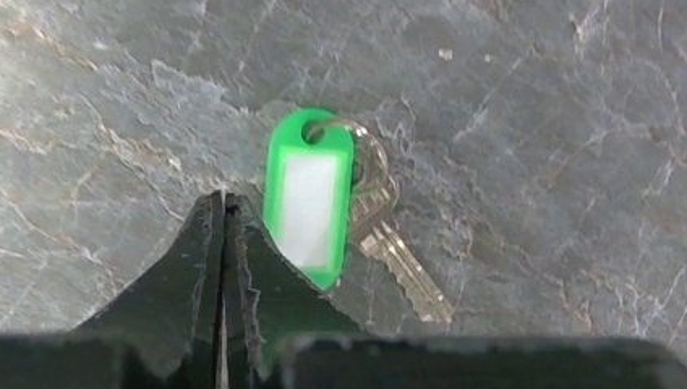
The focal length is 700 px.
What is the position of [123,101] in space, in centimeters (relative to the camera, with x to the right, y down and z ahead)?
(-5.6, -2.4, 17.3)

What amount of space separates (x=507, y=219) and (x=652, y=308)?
0.156ft

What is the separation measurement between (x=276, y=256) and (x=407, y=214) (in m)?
0.09

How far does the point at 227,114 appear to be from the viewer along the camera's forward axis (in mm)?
179

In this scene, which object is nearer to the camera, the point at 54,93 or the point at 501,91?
the point at 54,93

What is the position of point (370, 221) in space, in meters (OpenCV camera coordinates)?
(0.006, 0.007, 0.190)

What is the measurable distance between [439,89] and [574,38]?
0.131 feet

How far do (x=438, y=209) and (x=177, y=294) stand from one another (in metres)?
0.11

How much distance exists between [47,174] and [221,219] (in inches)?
2.70

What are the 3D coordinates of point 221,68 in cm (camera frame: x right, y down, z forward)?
(-3.2, -3.3, 17.8)

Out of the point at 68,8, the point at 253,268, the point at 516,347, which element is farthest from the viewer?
the point at 68,8

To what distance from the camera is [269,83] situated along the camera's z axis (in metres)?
0.18

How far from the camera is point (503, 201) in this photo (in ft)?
0.65

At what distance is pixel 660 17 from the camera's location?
20.3 cm

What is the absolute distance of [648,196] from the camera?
0.677 feet

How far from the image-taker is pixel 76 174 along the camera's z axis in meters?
0.17

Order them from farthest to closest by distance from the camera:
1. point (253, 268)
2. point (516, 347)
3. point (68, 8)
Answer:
1. point (68, 8)
2. point (253, 268)
3. point (516, 347)

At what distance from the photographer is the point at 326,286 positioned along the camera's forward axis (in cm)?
18.5

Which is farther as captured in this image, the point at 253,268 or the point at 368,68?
the point at 368,68

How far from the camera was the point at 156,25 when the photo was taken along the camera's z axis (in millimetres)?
173

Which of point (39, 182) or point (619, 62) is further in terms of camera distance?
point (619, 62)

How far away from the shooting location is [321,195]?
175 millimetres

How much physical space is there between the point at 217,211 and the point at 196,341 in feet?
0.19
